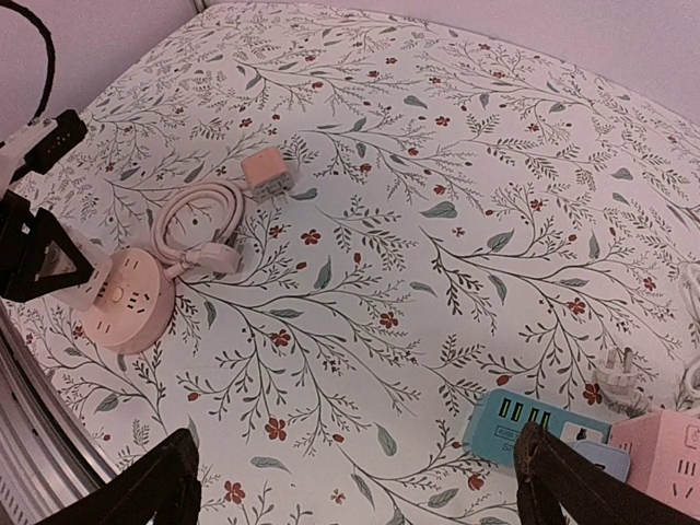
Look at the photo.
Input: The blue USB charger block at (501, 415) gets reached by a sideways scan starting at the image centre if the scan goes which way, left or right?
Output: Right.
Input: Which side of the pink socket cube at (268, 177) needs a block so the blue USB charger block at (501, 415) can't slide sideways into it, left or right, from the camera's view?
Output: Right.
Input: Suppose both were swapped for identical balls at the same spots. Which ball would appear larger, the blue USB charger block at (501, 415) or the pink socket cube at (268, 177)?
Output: The blue USB charger block.
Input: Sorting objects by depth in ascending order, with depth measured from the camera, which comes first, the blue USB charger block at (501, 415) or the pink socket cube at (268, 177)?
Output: The blue USB charger block.
